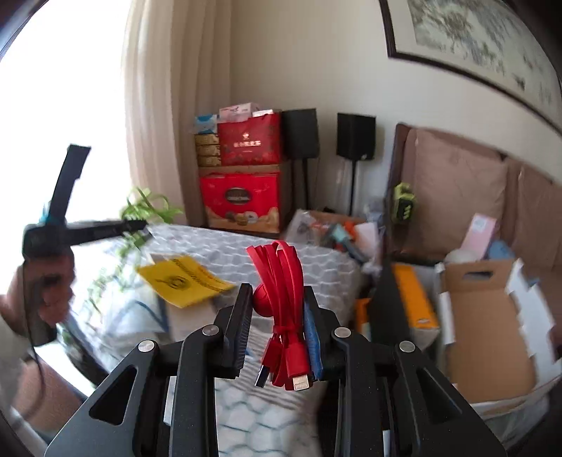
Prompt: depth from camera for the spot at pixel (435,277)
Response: 28.1 centimeters.

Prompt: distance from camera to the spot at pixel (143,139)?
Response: 61.7 centimeters.

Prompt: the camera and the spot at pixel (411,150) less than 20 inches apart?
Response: No.

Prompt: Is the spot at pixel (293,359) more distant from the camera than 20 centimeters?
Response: No.

